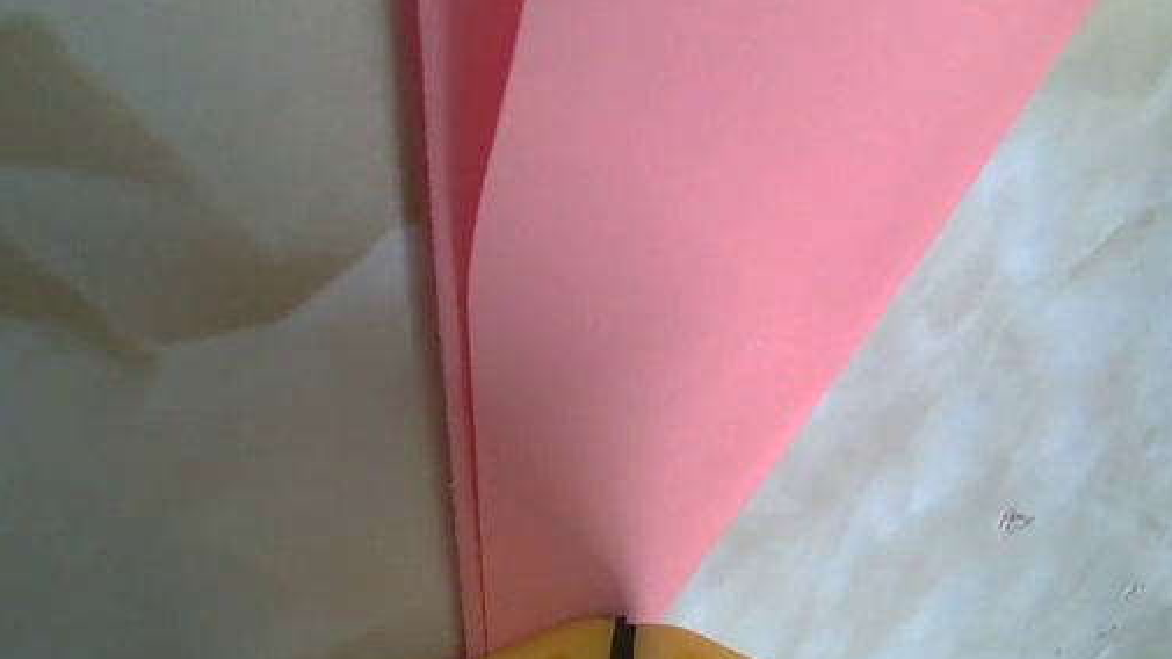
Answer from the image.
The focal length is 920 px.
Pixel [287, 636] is 0.0 centimetres above the table.
